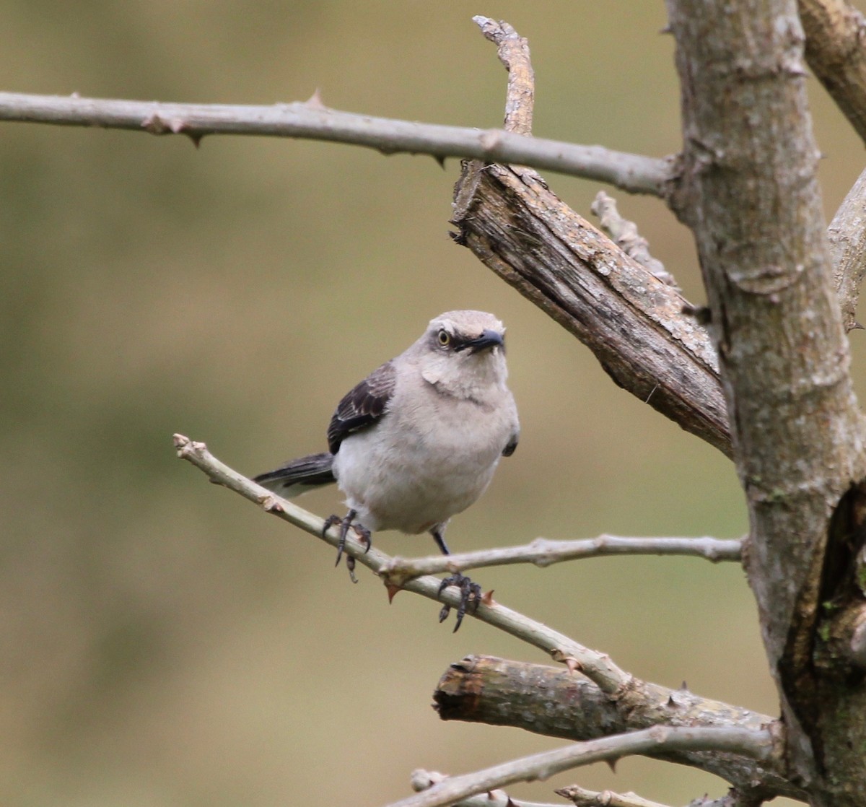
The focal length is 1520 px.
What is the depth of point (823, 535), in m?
0.328
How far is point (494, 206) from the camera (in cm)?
43.7
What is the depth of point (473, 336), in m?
0.576
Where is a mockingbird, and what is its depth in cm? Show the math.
Pixel: (418, 438)
Endpoints: (338, 563), (501, 324)
Apparent size = sqrt((501 - 338)^2 + (563 - 324)^2) = 289 px
Actual size ≈ 11.0 cm
Distance from the camera = focal length * actual size / apparent size = 1520 * 11.0 / 289 = 57.9 cm
